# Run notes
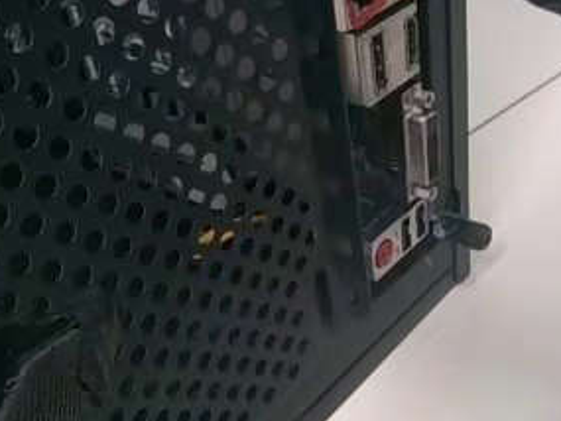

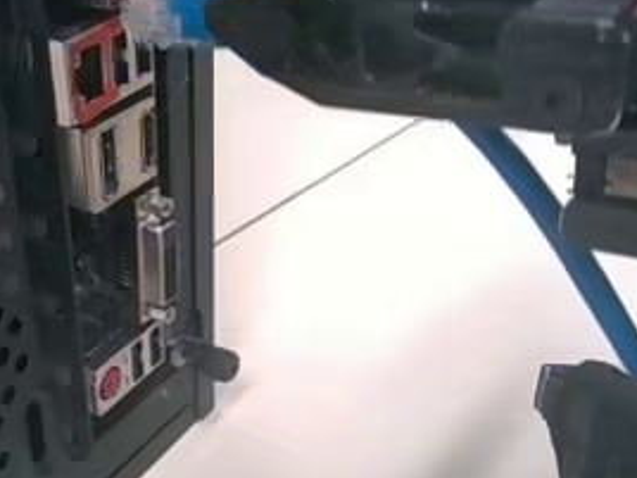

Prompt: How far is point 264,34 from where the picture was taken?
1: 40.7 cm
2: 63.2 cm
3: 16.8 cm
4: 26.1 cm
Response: 3

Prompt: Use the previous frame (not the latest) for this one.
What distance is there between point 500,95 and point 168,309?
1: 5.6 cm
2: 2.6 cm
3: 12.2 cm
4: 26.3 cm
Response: 4

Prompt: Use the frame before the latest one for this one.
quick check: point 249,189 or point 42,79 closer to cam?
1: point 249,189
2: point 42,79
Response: 2

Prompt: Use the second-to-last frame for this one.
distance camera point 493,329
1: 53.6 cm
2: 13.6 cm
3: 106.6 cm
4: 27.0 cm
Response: 4

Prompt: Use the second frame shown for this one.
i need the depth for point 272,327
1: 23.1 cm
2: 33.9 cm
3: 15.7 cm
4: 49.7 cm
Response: 2

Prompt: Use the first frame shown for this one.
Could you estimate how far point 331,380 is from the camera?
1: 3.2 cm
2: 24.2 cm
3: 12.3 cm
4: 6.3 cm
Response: 2

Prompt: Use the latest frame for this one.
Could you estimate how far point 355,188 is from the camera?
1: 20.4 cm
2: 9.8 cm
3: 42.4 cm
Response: 3

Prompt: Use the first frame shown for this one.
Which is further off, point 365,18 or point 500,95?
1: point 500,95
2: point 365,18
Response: 1

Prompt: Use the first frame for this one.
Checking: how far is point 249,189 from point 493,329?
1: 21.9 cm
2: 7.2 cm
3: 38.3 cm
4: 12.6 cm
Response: 4

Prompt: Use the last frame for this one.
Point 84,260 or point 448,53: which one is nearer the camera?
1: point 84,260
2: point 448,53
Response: 2

